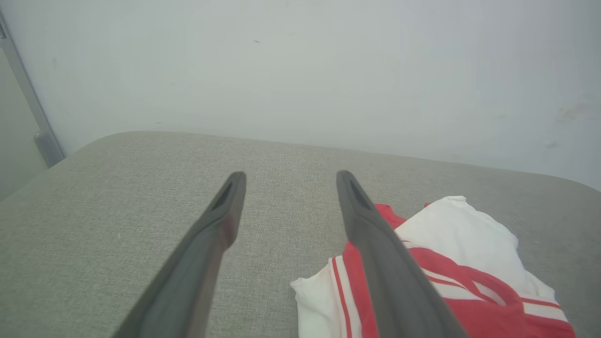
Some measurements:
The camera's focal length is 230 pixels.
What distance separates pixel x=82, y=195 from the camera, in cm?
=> 28.2 cm or so.
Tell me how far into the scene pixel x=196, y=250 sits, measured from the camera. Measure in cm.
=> It's roughly 6.5 cm from the lens.
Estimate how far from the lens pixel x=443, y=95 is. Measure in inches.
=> Pixel x=443, y=95 sits about 21.7 in away.
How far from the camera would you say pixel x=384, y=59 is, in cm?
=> Looks like 51.3 cm.
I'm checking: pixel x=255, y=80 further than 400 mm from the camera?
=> yes
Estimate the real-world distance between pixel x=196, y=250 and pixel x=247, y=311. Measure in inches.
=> Around 6.5 in.
